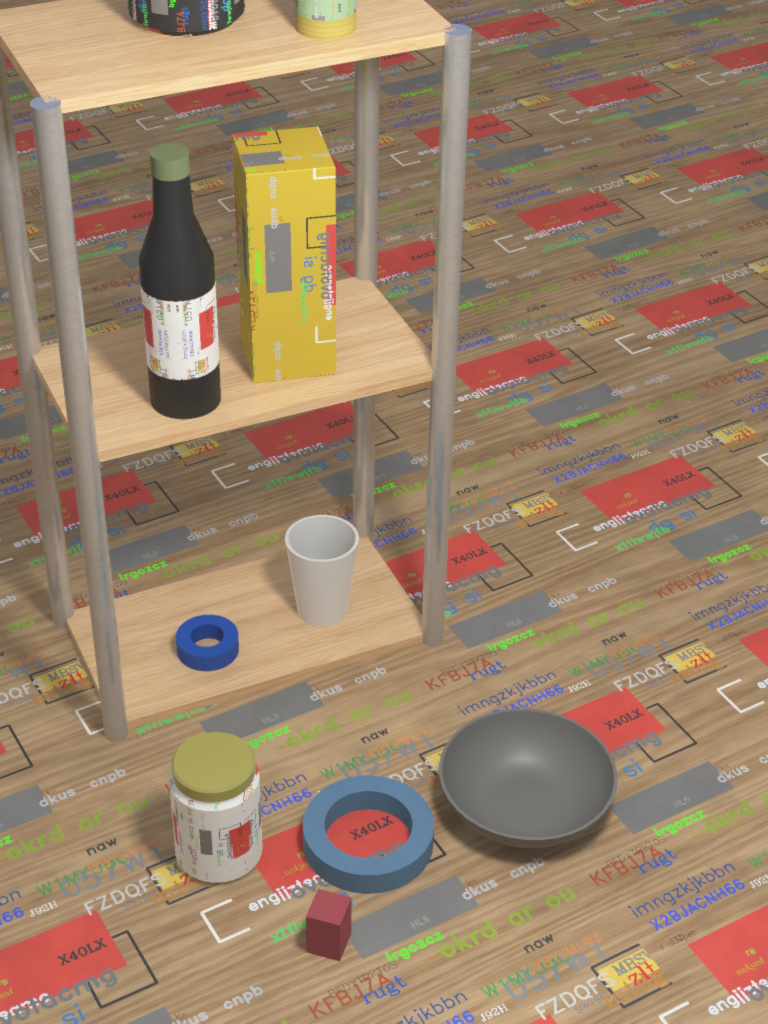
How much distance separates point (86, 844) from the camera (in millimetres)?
1560

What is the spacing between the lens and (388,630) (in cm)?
176.5

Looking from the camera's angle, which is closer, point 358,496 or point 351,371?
point 351,371

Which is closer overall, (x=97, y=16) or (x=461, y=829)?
(x=97, y=16)

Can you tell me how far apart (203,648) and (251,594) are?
109 mm

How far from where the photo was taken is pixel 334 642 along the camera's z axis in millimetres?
1750

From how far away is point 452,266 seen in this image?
4.906ft

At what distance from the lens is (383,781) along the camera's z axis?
1.590 meters

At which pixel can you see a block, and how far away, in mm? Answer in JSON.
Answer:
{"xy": [328, 924], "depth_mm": 1442}

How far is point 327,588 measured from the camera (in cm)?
172.9

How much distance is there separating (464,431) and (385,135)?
28.75 inches

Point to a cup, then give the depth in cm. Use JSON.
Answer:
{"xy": [322, 567], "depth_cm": 170.7}

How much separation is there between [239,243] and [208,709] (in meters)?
0.447

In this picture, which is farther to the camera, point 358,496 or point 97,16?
point 358,496

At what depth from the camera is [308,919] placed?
1446 millimetres

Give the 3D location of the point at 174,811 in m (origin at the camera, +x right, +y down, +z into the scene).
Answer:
(-0.174, 0.248, 1.495)

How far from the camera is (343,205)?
2.445 m

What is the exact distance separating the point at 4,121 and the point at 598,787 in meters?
0.757

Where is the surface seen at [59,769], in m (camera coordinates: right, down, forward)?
(-0.293, 0.233, 1.629)
